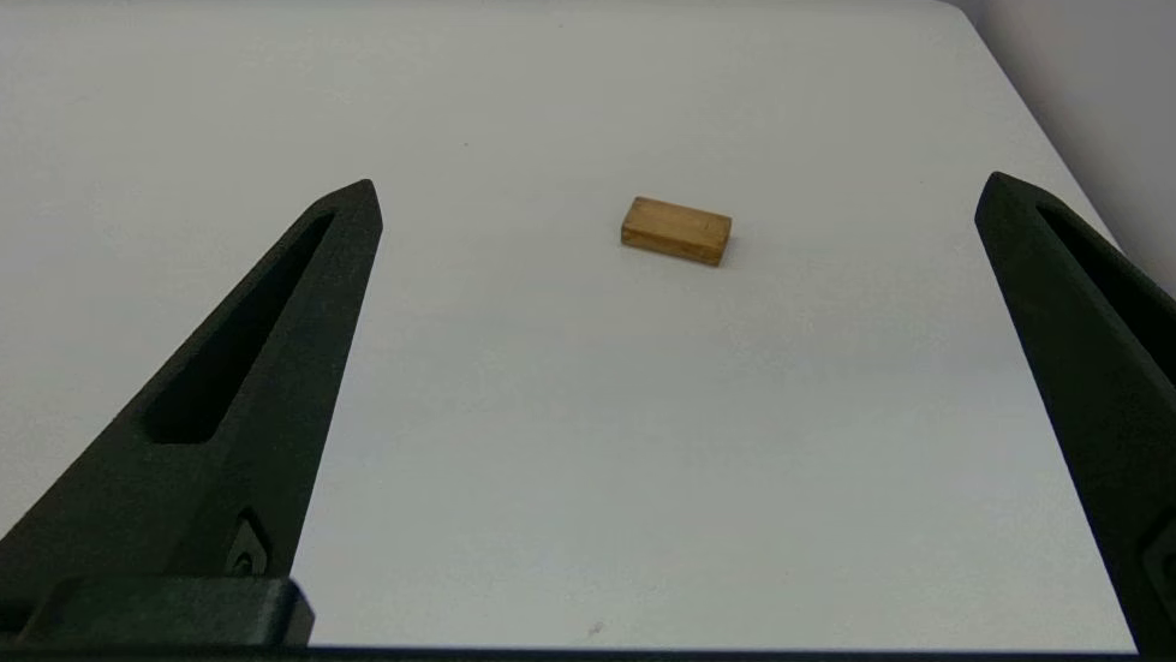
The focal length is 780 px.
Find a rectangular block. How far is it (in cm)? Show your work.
Position in the image: (675, 231)
Opposite edges: (625, 218), (726, 242)
Size in pixels = sqrt((726 - 625)^2 + (242 - 218)^2) = 104 px
Physical size ≈ 5.9 cm
Depth = focal length * physical size / size in pixels = 780 * 5.9 / 104 = 44.2 cm
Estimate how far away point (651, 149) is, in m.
0.514
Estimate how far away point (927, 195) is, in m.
0.472
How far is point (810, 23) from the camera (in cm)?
65.1
